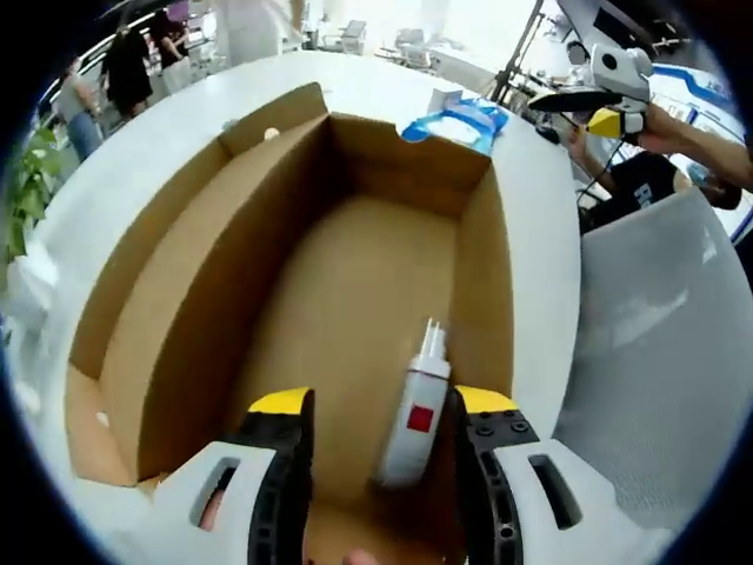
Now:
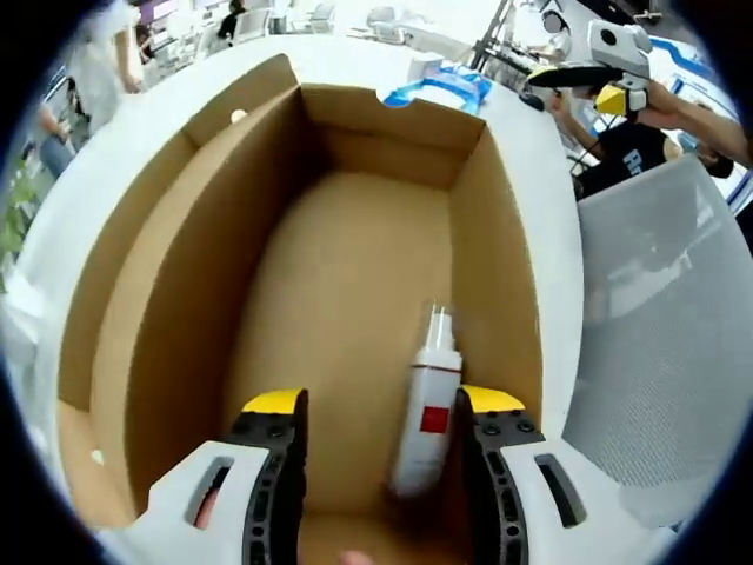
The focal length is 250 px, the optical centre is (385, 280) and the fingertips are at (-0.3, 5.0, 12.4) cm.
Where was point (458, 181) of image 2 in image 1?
[464, 212]
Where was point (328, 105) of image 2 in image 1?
[353, 134]
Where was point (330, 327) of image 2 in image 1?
[337, 335]
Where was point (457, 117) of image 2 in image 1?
[466, 153]
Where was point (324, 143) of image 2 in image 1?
[348, 167]
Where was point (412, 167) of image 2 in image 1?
[424, 196]
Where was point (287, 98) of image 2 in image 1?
[317, 125]
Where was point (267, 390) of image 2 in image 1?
[275, 389]
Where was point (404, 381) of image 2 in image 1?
[398, 384]
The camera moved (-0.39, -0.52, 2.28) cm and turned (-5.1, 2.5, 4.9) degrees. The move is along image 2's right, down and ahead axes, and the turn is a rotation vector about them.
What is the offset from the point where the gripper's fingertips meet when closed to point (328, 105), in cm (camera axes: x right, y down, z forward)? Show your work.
In image 1: (353, 134)
Lens distortion: too large to triangulate
Depth ≈ 15.5 cm
Right of the camera ≈ -4.4 cm
Down from the camera ≈ -13.6 cm
Offset = (right, down, depth) − fingertips = (-4.4, -13.6, 15.5) − (-0.3, 5.0, 12.4) = (-4.1, -18.6, 3.1) cm
Is that point where the fingertips would close? no
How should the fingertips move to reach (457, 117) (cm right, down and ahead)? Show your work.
In image 1: (466, 153)
Lens distortion: too large to triangulate
Depth ≈ 15.5 cm
Right of the camera ≈ 5.5 cm
Down from the camera ≈ -12.5 cm
Offset = (right, down, depth) − fingertips = (5.5, -12.5, 15.5) − (-0.3, 5.0, 12.4) = (5.8, -17.5, 3.1) cm
Is that point where the fingertips would close? no
